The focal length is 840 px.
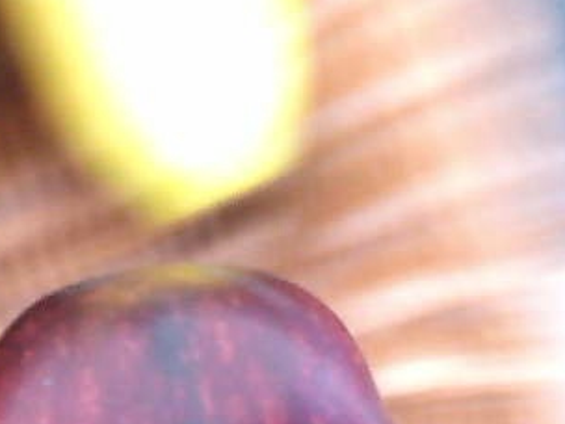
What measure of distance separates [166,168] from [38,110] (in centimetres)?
5.4

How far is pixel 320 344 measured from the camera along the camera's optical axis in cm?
9.8

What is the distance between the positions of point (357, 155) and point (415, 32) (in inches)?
1.07

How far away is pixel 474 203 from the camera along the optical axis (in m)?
0.16

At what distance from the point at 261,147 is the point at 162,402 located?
0.08 metres

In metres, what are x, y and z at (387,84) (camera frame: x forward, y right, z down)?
(0.168, 0.020, -0.024)

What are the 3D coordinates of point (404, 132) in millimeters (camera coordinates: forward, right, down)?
(168, 23, -15)

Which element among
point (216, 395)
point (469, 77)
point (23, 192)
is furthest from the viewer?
point (23, 192)

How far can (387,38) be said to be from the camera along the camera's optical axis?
167mm

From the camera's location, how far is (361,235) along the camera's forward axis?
0.18m

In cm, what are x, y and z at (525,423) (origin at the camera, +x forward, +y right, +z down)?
(17.0, 4.8, 4.2)

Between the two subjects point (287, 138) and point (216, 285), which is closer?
point (216, 285)

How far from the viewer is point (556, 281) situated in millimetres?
162

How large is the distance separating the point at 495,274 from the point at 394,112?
0.120ft

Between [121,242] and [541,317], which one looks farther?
[121,242]

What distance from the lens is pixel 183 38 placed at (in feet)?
0.49

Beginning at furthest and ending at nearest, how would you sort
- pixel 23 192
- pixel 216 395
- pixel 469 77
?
pixel 23 192, pixel 469 77, pixel 216 395

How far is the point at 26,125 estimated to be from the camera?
0.620ft

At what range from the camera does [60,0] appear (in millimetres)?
149

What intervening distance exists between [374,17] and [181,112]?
44 millimetres

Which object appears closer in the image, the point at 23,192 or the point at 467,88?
the point at 467,88

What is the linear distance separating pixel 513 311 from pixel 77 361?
101 mm

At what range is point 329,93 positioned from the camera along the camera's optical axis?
0.586 feet
